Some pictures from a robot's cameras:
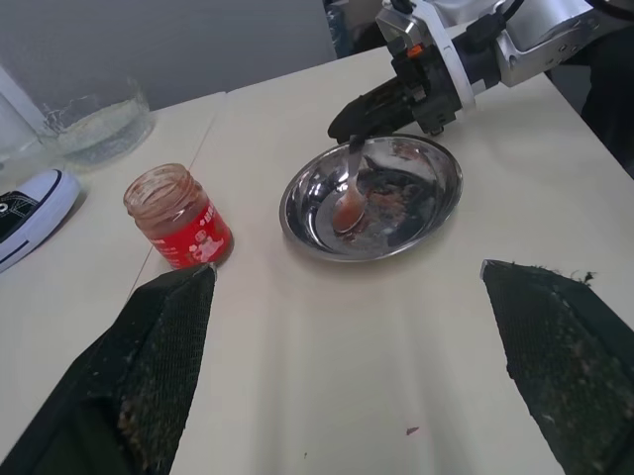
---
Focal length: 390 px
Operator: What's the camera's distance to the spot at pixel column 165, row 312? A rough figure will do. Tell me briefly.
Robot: Estimated at 7 centimetres.
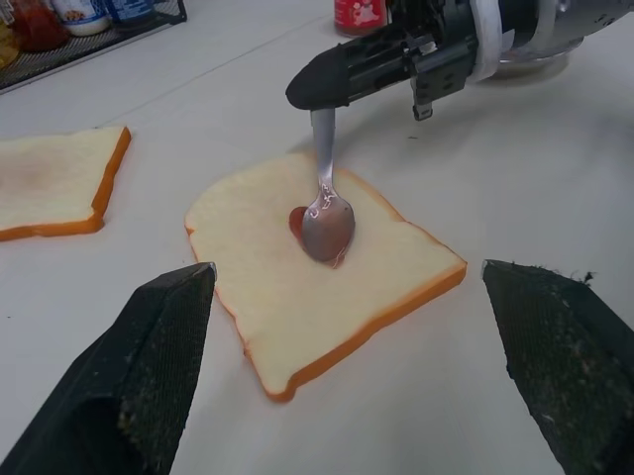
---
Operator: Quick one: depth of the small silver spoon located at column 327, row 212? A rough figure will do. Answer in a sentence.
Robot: I'd say 21 centimetres.
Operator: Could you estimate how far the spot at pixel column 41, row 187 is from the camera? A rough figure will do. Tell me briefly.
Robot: 25 centimetres or so.
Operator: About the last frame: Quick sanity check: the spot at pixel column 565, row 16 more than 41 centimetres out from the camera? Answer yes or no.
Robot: No
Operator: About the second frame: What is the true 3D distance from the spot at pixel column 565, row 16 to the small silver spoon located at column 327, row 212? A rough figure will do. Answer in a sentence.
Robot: My estimate is 16 centimetres.
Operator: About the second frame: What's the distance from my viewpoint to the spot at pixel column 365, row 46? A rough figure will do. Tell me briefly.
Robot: Approximately 22 centimetres.
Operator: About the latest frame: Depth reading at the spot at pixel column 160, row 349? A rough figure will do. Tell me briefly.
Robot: Approximately 7 centimetres.
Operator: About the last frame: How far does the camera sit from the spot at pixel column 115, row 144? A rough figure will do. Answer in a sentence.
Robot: That's 29 centimetres.
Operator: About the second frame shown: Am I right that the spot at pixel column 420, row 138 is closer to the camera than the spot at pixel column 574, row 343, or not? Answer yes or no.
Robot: No
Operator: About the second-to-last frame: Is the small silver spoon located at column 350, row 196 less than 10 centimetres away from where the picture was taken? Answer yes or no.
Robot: No
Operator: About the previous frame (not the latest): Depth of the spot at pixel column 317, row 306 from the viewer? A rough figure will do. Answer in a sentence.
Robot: I'd estimate 27 centimetres.
